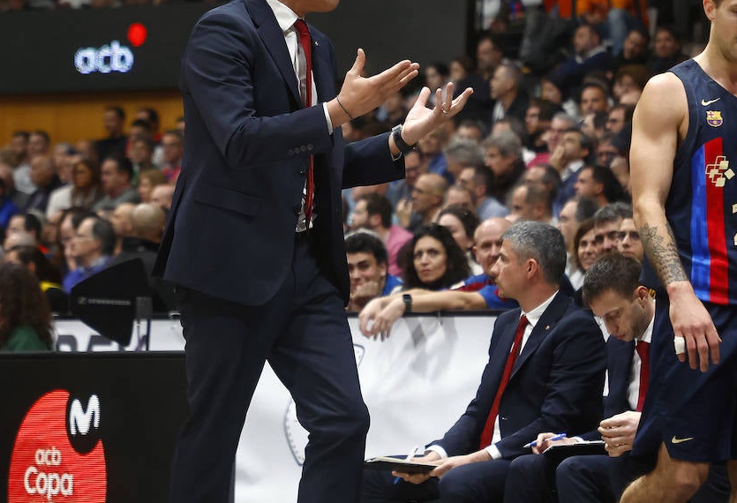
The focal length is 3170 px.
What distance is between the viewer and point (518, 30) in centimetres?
2864

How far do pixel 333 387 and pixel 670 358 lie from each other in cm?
109

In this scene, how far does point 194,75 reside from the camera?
8520 millimetres

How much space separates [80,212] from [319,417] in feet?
49.9

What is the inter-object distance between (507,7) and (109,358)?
17.2 metres

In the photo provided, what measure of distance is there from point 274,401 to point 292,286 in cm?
662

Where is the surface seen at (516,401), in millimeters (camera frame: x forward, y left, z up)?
(12496, -584, -593)

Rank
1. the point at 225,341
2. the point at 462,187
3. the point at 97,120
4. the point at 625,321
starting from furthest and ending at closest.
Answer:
1. the point at 97,120
2. the point at 462,187
3. the point at 625,321
4. the point at 225,341

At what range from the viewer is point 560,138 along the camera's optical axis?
882 inches

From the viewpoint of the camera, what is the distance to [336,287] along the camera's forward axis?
8.86 metres

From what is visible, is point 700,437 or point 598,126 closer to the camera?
point 700,437

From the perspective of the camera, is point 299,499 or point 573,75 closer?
point 299,499

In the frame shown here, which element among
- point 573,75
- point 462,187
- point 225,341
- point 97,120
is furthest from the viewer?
point 97,120

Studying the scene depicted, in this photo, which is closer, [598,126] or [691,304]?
[691,304]

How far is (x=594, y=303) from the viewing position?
1186 cm

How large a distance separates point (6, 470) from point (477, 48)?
1651 cm

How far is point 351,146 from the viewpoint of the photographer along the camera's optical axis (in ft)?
30.0

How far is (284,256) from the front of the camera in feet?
28.0

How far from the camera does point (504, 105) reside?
2590 centimetres

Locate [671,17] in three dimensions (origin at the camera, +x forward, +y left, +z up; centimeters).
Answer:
(2691, -257, 199)

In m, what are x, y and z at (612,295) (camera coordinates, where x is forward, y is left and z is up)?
(11.80, -0.91, -0.16)

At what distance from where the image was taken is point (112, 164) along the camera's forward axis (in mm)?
28383

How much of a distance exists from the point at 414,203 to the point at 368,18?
9798mm
